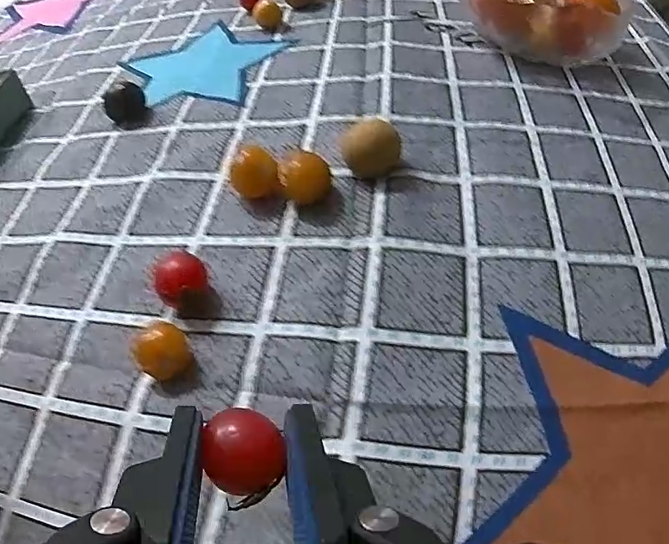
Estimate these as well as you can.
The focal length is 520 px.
**Question:** Tell me which of the blue star @ 201,64 and the red tomato @ 181,278 sits nearer to the lens.
**Answer:** red tomato

**Question:** Tell me which of the orange star @ 644,458 and the dark fruit @ 124,100 sits nearer to the lens.
**Answer:** orange star

**Question:** Tell me which of the orange fruit @ 162,350 and point 137,531 sits nearer to the lens.
**Answer:** point 137,531

**Question:** Tell me which of point 268,432 and point 401,53 sits nearer to the lens.
**Answer:** point 268,432

**Question:** Tell me which of point 290,529 and point 268,152 sits nearer to the lens.
**Answer:** point 290,529

**Question:** Tell me which of point 360,86 and point 476,438 sits nearer to the lens.
**Answer:** point 476,438

**Question:** If you measured straight from the red tomato @ 181,278 to point 476,438 with a ruler, what would you get, in cm? Digits only.
**Answer:** 11.9

